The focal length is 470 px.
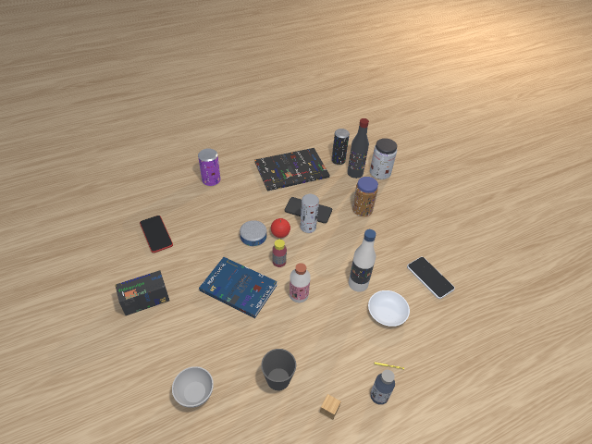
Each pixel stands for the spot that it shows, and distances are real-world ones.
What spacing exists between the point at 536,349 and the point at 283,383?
0.702 meters

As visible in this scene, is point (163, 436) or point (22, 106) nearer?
point (163, 436)

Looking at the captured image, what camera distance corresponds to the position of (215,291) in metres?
1.331

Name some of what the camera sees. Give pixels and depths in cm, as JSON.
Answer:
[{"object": "phone", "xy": [430, 277], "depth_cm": 140.2}, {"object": "can", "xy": [339, 146], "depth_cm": 166.9}, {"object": "bowl", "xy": [388, 308], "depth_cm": 133.1}, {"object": "bottle", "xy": [300, 283], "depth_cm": 126.7}]

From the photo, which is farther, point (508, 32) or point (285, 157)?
point (508, 32)

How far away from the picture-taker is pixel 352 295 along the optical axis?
4.463 ft

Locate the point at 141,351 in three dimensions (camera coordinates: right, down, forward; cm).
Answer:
(-40.4, 34.1, 122.2)

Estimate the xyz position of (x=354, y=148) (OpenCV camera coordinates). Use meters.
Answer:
(0.202, -0.253, 1.601)

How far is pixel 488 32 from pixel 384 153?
1383 millimetres

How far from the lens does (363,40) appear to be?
2385 mm

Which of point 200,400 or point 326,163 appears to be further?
point 326,163

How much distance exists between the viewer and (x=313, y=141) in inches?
71.82

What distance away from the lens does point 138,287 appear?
4.158 ft

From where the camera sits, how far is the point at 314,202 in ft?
4.659

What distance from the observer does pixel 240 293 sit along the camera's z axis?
1330mm

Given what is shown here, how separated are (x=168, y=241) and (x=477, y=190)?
1.090 meters

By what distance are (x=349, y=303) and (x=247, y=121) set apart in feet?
3.019

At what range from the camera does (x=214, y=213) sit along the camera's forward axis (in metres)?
1.556
